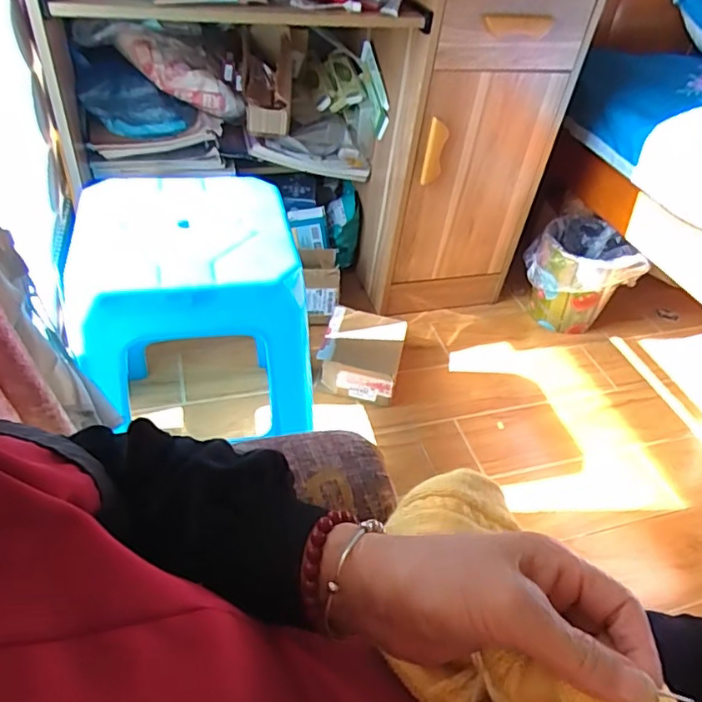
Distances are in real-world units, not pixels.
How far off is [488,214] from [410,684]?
3.774 ft

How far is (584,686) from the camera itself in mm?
231

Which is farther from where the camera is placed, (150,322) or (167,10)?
(167,10)

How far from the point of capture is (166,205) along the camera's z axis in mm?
826

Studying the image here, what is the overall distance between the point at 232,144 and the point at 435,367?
67.6 cm

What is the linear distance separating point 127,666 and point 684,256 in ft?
4.482

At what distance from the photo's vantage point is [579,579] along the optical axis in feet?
0.825

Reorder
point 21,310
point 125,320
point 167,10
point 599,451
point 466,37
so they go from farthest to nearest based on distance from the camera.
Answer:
point 599,451 → point 466,37 → point 167,10 → point 125,320 → point 21,310

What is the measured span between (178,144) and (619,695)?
43.55 inches

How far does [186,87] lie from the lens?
3.442ft

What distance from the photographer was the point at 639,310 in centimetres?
154.9

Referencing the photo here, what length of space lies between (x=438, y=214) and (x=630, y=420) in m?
0.630

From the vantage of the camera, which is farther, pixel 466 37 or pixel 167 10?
pixel 466 37

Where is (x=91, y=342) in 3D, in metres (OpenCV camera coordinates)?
(-0.313, -0.011, 0.668)

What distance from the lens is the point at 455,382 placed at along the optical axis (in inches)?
49.48

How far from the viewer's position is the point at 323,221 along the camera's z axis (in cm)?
140.6

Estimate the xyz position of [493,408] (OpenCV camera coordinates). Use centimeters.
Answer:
(31.1, 12.7, 121.4)

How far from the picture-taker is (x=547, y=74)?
1.109 m

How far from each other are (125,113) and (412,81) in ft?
1.769

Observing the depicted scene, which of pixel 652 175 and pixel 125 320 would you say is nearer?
pixel 125 320

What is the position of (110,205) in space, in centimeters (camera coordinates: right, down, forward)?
(-35.9, -21.7, 82.8)

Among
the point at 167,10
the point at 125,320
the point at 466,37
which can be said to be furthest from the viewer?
the point at 466,37

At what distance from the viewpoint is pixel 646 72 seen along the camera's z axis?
1305 millimetres
